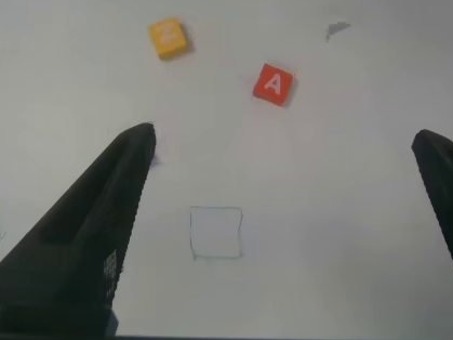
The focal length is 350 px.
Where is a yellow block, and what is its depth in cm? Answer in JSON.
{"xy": [167, 34], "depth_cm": 32.6}
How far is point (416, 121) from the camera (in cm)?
35.3
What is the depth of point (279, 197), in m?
0.34
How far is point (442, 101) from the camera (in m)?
0.36
